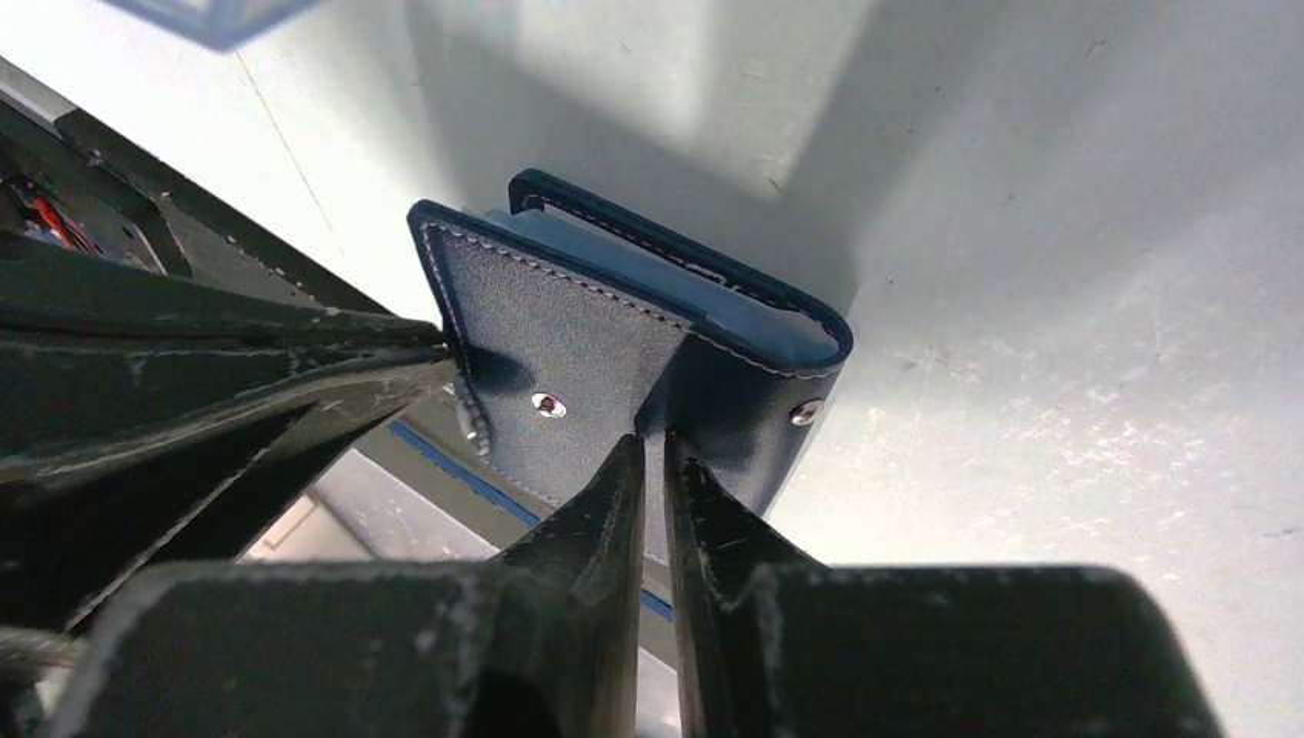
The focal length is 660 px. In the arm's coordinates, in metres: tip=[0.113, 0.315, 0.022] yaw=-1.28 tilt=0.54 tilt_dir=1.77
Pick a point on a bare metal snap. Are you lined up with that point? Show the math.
Bare metal snap: at (549, 406)
Spot straight below the gripper: (683, 409)
Offset right in the image ~ -0.025 m
Offset up in the image ~ 0.005 m
Image right, in the arm's axes = (cos(yaw), sin(yaw)) = (cos(-1.28), sin(-1.28)) = (0.287, -0.958)
Image up, in the arm's axes = (-sin(yaw), cos(yaw)) = (0.958, 0.287)
Move = offset right * image right + offset up * image up = -0.025 * (0.287, -0.958) + 0.005 * (0.958, 0.287) = (-0.002, 0.025) m
Target = tip + move = (0.113, 0.315) + (-0.002, 0.025) = (0.111, 0.340) m
Length of the move = sqrt((-0.002)**2 + 0.025**2) = 0.025 m
Lined up (within 0.02 m)? 0.025 >= 0.02, so no
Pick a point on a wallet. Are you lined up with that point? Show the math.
Wallet: at (622, 334)
Spot straight below the gripper: (683, 409)
Offset right in the image ~ -0.004 m
Offset up in the image ~ 0.038 m
Image right, in the arm's axes = (cos(yaw), sin(yaw)) = (cos(-1.28), sin(-1.28)) = (0.287, -0.958)
Image up, in the arm's axes = (-sin(yaw), cos(yaw)) = (0.958, 0.287)
Move = offset right * image right + offset up * image up = -0.004 * (0.287, -0.958) + 0.038 * (0.958, 0.287) = (0.035, 0.015) m
Target = tip + move = (0.113, 0.315) + (0.035, 0.015) = (0.148, 0.330) m
Length of the move = sqrt(0.035**2 + 0.015**2) = 0.038 m
Lined up (within 0.02 m)? 0.038 >= 0.02, so no
